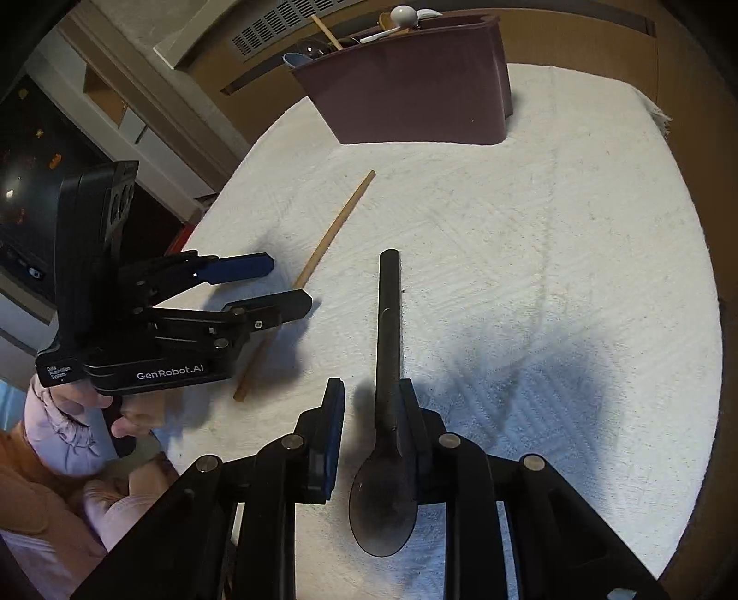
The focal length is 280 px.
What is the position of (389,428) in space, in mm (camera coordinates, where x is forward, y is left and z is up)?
(124, -10, -53)

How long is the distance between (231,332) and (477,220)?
15.4 cm

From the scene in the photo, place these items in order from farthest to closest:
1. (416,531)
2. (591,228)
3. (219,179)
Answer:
(219,179) → (591,228) → (416,531)

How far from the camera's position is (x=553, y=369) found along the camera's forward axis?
0.11 m

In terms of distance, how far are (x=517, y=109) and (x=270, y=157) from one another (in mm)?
316

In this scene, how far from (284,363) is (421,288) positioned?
0.10 metres

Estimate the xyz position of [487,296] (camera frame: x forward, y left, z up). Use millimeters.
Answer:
(138, -62, 9)

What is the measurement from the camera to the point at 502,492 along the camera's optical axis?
0.06m

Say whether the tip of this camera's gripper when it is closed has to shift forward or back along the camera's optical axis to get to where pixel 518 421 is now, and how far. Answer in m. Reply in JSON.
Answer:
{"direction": "back", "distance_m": 0.023}

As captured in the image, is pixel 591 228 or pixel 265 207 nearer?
pixel 591 228

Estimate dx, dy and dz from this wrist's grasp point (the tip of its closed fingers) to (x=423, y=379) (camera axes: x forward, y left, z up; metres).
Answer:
(0.005, -0.026, 0.004)

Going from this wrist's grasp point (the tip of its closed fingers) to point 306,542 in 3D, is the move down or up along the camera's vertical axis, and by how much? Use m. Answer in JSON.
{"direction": "down", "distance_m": 0.089}

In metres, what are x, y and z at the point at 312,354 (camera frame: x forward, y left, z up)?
(0.168, 0.033, -0.025)

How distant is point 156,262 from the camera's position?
16.6 cm

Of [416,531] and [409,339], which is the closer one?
[416,531]

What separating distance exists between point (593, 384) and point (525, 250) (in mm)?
81

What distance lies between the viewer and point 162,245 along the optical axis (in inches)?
62.81

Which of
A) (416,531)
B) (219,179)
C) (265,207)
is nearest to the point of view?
(416,531)

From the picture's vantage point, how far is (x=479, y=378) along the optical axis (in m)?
0.12

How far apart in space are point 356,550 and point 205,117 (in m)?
0.88

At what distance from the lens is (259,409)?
0.17 m

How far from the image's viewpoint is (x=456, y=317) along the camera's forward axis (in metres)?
0.14

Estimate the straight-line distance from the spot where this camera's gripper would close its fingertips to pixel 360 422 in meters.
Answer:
0.02

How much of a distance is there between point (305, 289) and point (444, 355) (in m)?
0.11

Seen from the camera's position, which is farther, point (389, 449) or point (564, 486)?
point (389, 449)

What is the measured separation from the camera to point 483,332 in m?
0.13

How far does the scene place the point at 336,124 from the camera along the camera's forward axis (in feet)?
0.80
